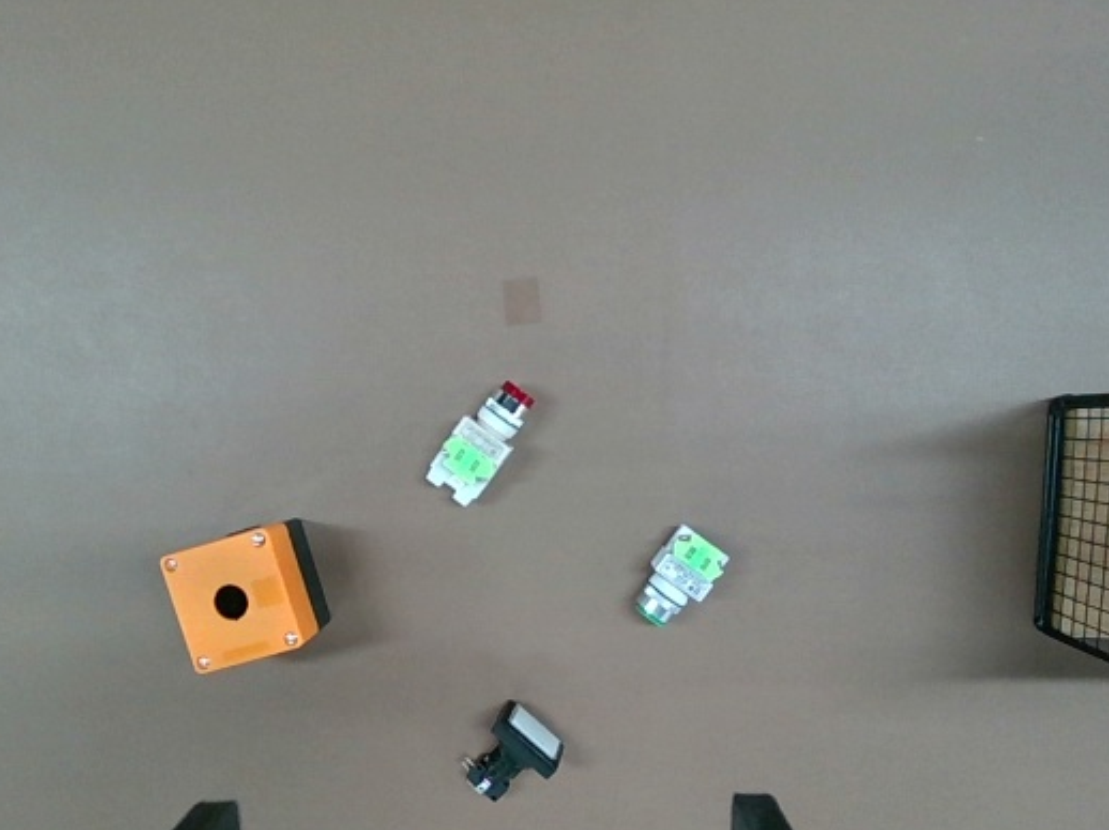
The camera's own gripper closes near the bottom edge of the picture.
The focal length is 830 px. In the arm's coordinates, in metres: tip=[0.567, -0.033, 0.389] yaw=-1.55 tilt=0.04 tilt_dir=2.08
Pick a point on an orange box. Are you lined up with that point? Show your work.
Orange box: at (249, 602)
Spot straight below the gripper: (553, 531)
Error right in the image: about -0.180 m
Error up in the image: about -0.030 m
Image right, in the arm's axes = (cos(yaw), sin(yaw)) = (cos(-1.55), sin(-1.55)) = (0.021, -1.000)
Image up, in the arm's axes = (-sin(yaw), cos(yaw)) = (1.000, 0.021)
Move = error right * image right + error up * image up = -0.180 * (0.021, -1.000) + (-0.030) * (1.000, 0.021) = (-0.034, 0.179) m
New position = tip + move = (0.567, -0.033) + (-0.034, 0.179) = (0.533, 0.146) m
Length of the move = sqrt((-0.034)^2 + 0.179^2) = 0.182 m
Lined up (within 0.02 m)? 0.182 >= 0.02, so no
